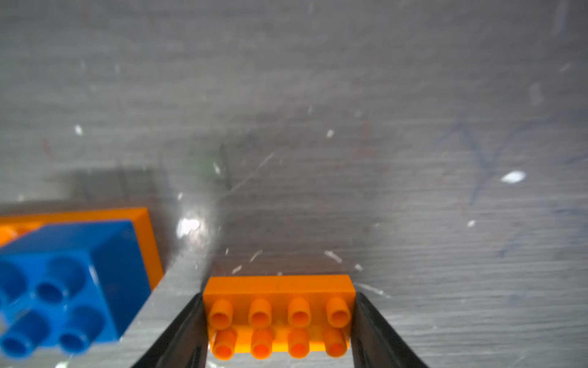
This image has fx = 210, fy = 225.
Going to the orange lego brick near (268, 315) after the blue brick near (76, 290), would the gripper head left or right?
right

A person facing the same way as the camera: which side of the orange lego brick near (268, 315) is the blue brick near (76, 290) on for them, right or left?
left

